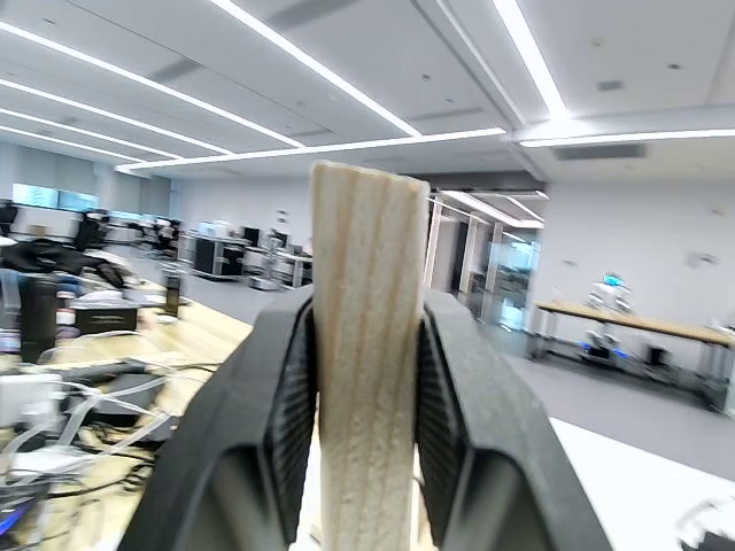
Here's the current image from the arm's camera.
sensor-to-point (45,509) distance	42.7cm.
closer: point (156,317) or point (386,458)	Point (386,458).
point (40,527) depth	40.2cm.
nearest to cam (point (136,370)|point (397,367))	Point (397,367).
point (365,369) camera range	7.7cm.
